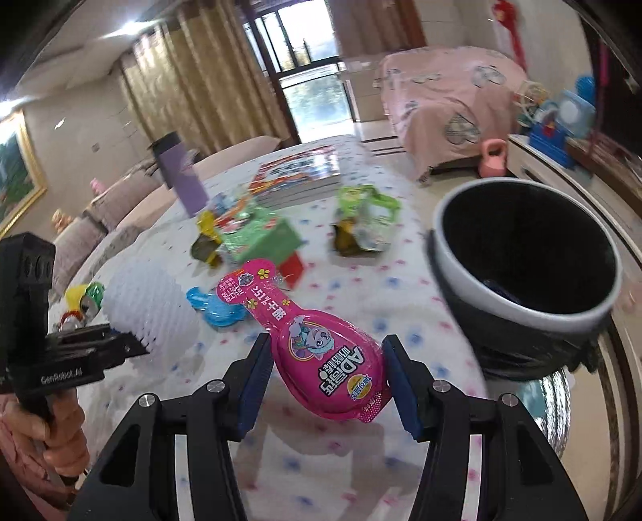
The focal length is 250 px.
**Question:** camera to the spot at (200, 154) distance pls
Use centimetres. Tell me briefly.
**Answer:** Depth: 210.4 centimetres.

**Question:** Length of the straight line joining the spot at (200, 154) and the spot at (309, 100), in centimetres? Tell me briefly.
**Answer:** They're about 186.7 centimetres apart.

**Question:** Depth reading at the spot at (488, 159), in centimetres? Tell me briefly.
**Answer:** Estimated at 104.6 centimetres.

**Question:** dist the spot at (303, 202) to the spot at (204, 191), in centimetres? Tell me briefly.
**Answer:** 27.2 centimetres or so.

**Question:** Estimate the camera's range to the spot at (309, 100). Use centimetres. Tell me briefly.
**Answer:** Approximately 293.9 centimetres.

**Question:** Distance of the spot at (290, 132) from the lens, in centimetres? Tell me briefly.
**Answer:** 205.5 centimetres or so.

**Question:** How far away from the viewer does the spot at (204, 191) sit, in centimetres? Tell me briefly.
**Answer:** It's roughly 47.1 centimetres from the lens.

